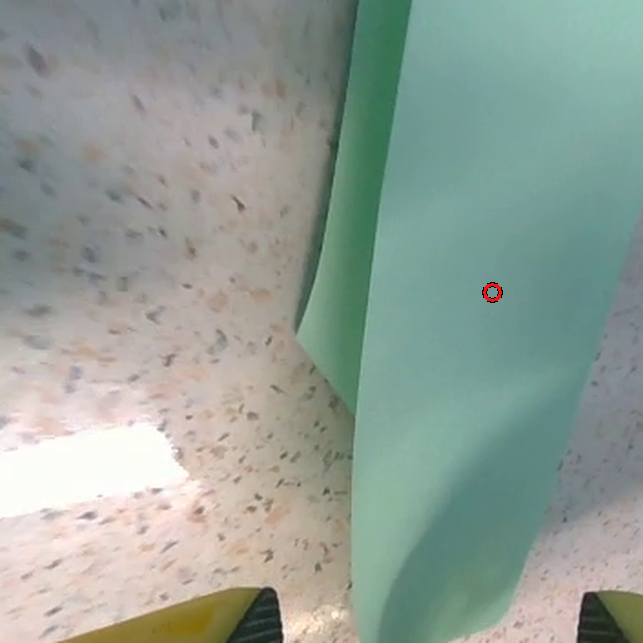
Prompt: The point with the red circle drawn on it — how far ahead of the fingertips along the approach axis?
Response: Close to 0.103 m.

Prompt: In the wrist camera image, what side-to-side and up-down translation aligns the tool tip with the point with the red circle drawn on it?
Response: It needs 0.016 m right and 0.006 m up.

